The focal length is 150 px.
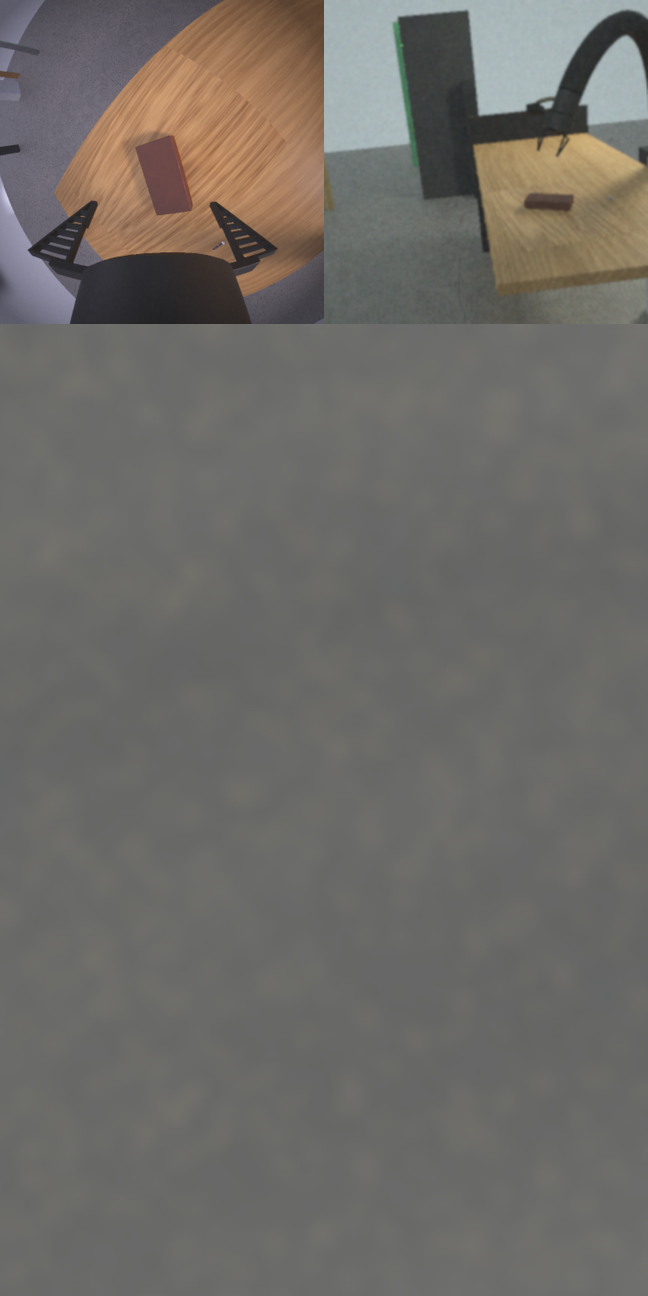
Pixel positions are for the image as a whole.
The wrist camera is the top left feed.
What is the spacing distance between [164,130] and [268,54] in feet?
0.829

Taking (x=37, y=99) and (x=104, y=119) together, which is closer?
(x=104, y=119)

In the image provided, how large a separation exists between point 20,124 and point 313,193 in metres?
3.017

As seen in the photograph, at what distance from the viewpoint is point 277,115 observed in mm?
198

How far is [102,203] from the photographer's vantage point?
345mm

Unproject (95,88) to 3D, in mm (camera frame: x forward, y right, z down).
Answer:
(1031, -530, -589)

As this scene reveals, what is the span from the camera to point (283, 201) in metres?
0.215

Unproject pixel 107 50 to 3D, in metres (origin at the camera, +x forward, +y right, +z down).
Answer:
(0.938, -0.426, -0.915)

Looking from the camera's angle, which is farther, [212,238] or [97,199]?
[97,199]

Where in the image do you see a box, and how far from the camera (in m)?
(164, 175), 0.253 m

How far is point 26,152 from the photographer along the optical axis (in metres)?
1.597

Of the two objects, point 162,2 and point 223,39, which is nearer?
point 223,39

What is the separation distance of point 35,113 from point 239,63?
2.174 m

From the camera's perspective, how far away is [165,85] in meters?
0.250

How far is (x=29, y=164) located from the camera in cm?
159.8

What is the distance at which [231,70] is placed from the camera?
0.209 metres

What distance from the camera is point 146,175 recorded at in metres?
0.263

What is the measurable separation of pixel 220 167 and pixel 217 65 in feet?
0.589
